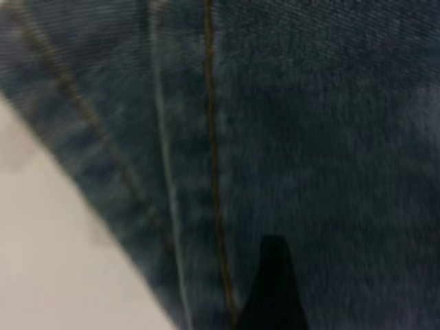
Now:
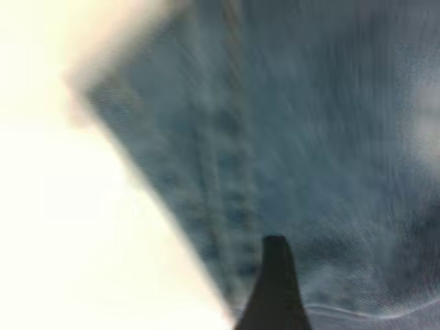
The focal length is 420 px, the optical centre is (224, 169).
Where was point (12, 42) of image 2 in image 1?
out of view
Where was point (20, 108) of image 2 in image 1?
out of view
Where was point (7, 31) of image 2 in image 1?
out of view
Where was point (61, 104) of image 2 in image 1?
out of view
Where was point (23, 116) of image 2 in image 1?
out of view
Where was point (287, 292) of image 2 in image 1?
on the gripper
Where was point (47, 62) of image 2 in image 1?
out of view
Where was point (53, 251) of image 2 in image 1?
out of view
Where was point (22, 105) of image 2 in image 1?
out of view
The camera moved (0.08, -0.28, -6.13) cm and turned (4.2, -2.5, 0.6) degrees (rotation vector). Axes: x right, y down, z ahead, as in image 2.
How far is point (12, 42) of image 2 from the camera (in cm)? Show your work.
Match in image 1: out of view, so can't triangulate
Estimated depth ≈ 17.8 cm
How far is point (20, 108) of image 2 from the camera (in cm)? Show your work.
Match in image 1: out of view, so can't triangulate
Estimated depth ≈ 18.7 cm
